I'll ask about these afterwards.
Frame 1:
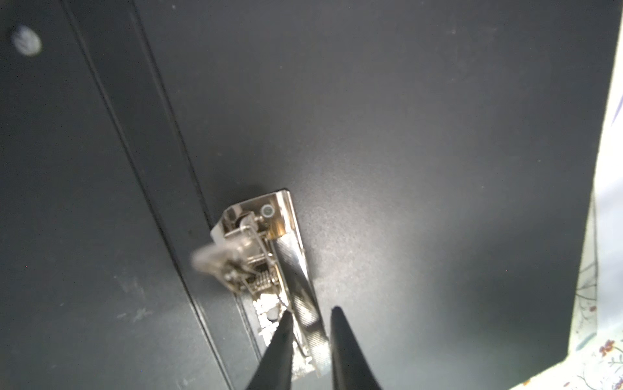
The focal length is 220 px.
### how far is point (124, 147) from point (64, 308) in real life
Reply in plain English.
The vector from point (64, 308) to point (124, 147) has a length of 6.7 cm.

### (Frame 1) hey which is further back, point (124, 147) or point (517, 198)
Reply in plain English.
Of point (124, 147) and point (517, 198), the camera is farther from point (517, 198).

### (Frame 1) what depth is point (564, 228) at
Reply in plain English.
The distance from the camera to point (564, 228) is 15.0 cm.

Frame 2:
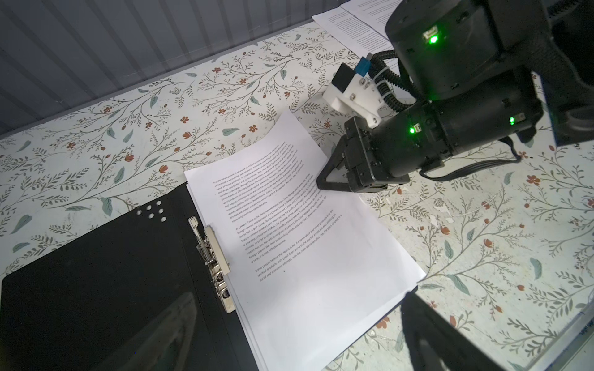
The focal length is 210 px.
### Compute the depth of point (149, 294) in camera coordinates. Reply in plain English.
The range from the camera to point (149, 294) is 27.6 cm.

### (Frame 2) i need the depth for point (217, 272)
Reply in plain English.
Along the camera's viewing axis, point (217, 272) is 27.8 cm out.

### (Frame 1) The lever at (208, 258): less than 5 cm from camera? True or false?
false

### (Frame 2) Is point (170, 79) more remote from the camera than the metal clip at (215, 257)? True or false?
true

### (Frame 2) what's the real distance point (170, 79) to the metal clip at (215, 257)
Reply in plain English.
The real-world distance between point (170, 79) and the metal clip at (215, 257) is approximately 41.0 cm.

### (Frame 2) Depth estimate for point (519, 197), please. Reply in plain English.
The camera is separated from point (519, 197) by 32.2 cm.

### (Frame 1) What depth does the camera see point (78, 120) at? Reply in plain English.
From the lens, point (78, 120) is about 7.5 cm away.

